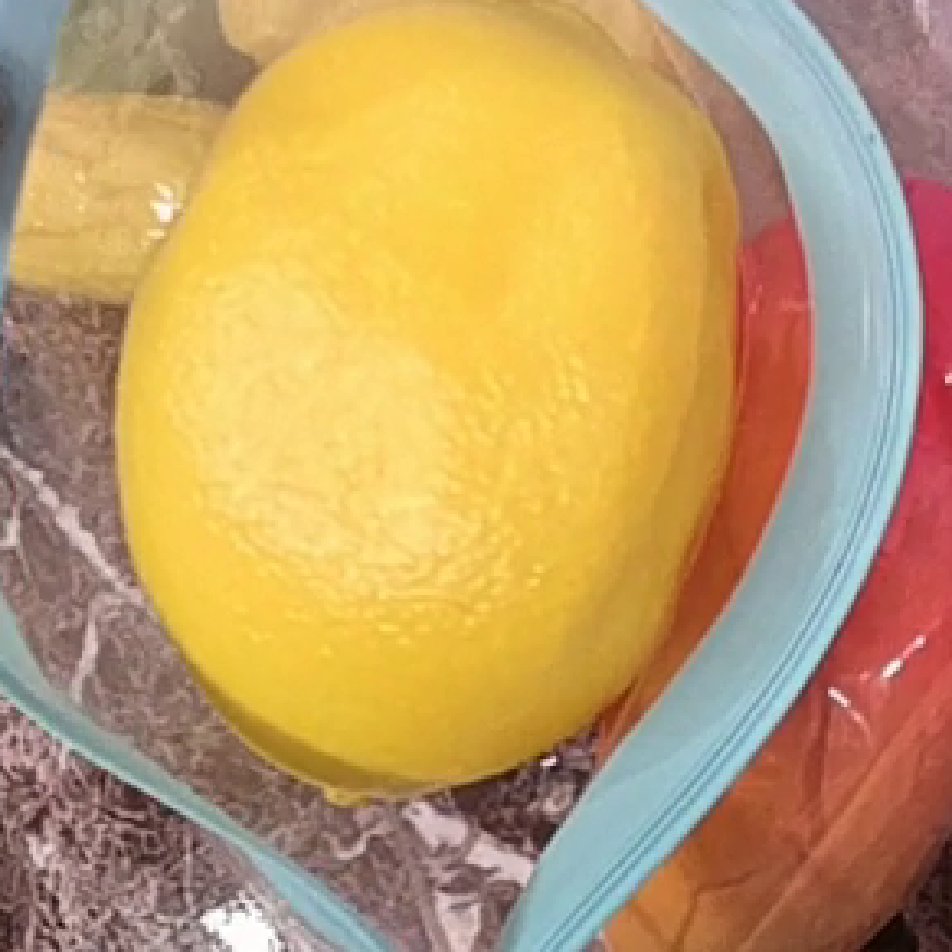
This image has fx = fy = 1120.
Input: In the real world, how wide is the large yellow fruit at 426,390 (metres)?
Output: I'd estimate 0.054 m.
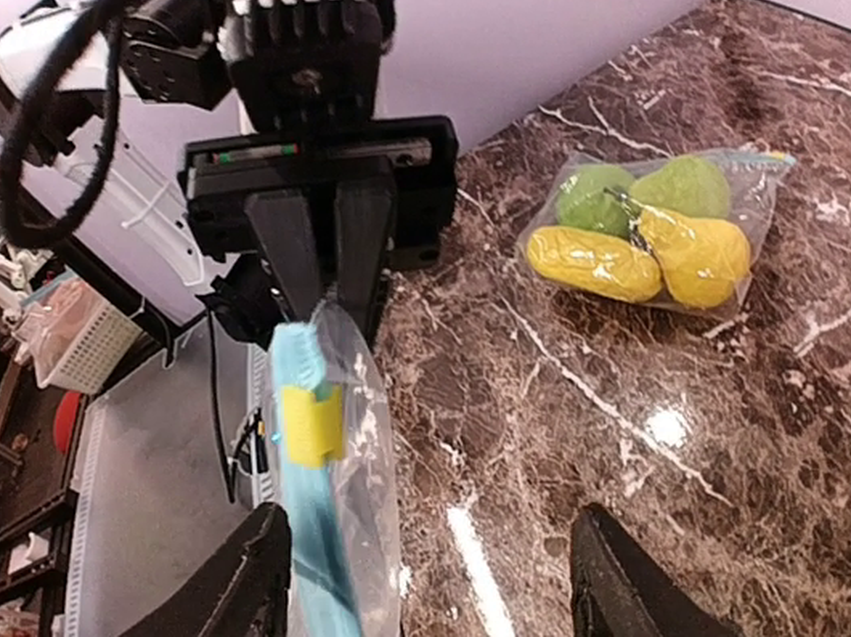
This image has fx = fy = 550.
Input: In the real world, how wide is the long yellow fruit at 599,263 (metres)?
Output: I'd estimate 0.044 m.
